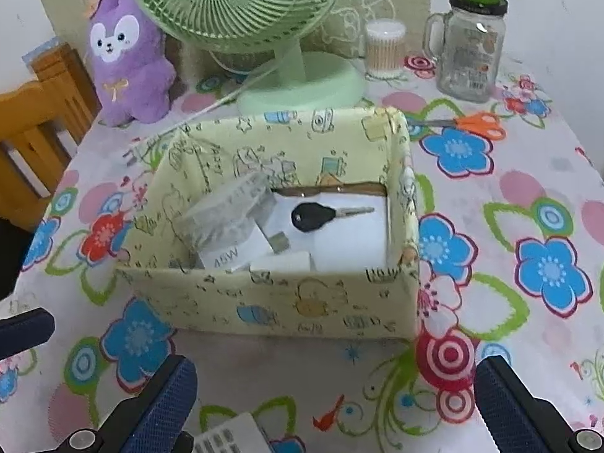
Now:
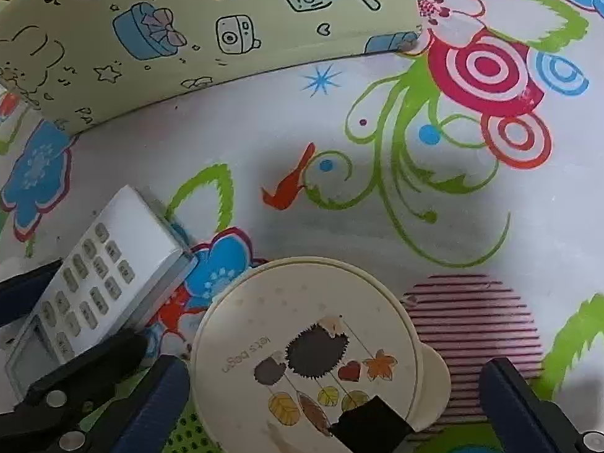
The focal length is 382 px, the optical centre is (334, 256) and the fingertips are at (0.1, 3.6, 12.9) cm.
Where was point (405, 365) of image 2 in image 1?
out of view
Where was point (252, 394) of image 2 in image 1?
out of view
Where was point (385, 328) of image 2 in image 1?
out of view
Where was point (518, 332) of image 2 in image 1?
out of view
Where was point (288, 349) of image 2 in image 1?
out of view
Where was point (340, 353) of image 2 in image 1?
out of view
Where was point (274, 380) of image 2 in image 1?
out of view
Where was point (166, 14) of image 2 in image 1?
[273, 314]
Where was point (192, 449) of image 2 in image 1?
out of view
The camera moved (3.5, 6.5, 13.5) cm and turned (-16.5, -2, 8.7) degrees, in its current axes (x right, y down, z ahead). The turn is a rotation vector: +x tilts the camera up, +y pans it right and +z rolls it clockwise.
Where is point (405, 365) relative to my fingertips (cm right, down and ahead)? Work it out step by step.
Same point in image 1: out of view, so can't triangulate
Depth ≈ 11.0 cm
Right of the camera ≈ 2.1 cm
Down from the camera ≈ 3.3 cm
Offset = (right, down, depth) − fingertips = (2.1, 3.3, 11.0) − (0.1, 3.6, 12.9) = (2.0, -0.3, -1.9) cm
Would the fingertips close on that exact spot? maybe
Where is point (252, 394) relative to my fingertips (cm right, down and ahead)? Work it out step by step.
Same point in image 1: out of view, so can't triangulate
Depth ≈ 11.1 cm
Right of the camera ≈ -2.5 cm
Down from the camera ≈ 4.3 cm
Offset = (right, down, depth) − fingertips = (-2.5, 4.3, 11.1) − (0.1, 3.6, 12.9) = (-2.6, 0.7, -1.8) cm
Would the fingertips close on that exact spot? maybe
